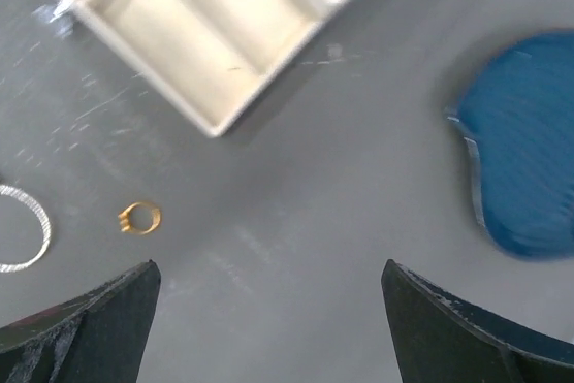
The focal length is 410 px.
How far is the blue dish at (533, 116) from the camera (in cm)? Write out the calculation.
Real span: about 15.5 cm
Edges: (529, 37), (529, 257)
Apparent span = 257 - 37 = 220 px
Depth = focal length * real span / apparent span = 410 * 15.5 / 220 = 28.9 cm
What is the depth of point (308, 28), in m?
0.247
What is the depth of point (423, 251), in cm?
31.6
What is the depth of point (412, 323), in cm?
11.9
